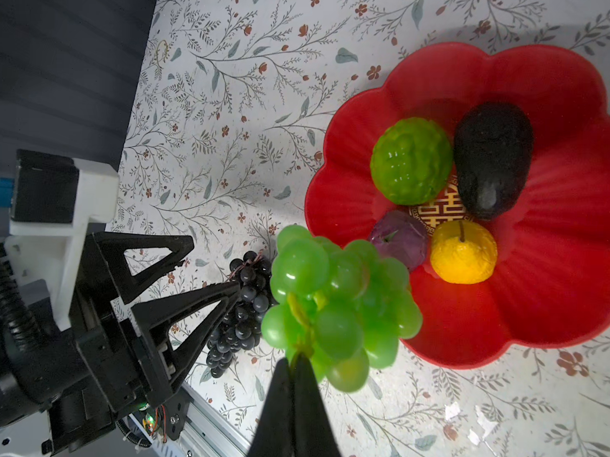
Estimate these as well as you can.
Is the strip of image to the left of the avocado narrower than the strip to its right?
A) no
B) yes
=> A
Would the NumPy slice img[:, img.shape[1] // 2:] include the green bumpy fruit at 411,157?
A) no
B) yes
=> B
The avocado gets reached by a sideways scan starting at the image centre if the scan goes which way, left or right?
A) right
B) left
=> A
